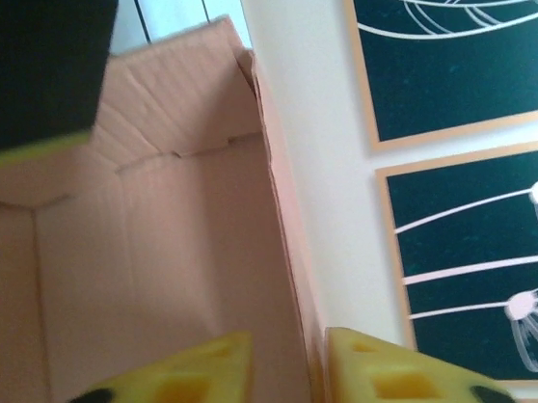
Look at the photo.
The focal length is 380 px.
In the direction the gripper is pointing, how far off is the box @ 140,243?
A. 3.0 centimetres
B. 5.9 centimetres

B

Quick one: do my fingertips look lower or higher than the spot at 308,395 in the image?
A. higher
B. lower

A

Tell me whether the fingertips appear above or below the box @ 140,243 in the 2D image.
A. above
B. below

B

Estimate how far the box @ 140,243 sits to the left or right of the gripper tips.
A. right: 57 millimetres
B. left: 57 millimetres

B

